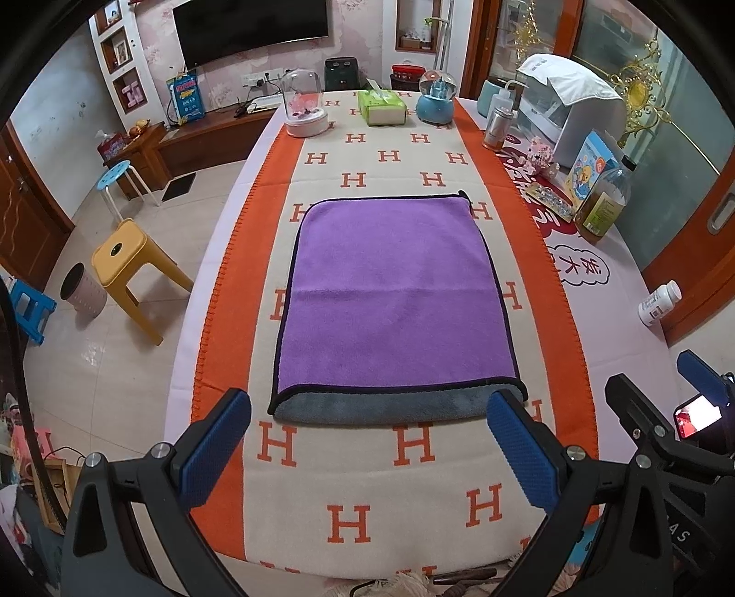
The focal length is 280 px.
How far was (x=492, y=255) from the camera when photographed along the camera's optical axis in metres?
0.402

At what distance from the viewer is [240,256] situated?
39.9 cm

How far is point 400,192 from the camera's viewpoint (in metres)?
0.466

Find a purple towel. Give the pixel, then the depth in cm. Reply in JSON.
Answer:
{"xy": [391, 293], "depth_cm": 36.3}

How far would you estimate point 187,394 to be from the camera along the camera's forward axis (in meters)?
0.300

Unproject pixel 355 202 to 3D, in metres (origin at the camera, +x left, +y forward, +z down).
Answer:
(0.017, 0.444, -0.180)

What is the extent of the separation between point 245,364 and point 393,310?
19.7 centimetres

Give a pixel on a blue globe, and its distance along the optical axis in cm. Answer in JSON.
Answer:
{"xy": [436, 103], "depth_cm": 56.0}

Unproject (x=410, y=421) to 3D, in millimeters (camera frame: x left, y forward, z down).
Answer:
(-49, 292, 122)

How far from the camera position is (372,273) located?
376mm

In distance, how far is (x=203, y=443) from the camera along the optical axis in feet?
0.236

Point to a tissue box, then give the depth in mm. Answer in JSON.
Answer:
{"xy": [381, 107], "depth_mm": 550}

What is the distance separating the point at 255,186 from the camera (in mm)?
483

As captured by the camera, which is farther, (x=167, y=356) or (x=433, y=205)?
(x=167, y=356)

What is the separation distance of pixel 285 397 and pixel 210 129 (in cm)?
209.8

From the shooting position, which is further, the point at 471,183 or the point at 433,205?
the point at 471,183

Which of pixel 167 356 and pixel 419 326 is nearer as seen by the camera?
pixel 419 326

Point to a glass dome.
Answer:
(305, 109)

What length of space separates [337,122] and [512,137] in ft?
1.626

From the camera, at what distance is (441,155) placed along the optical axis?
0.532 meters

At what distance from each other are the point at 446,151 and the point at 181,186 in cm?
209.9
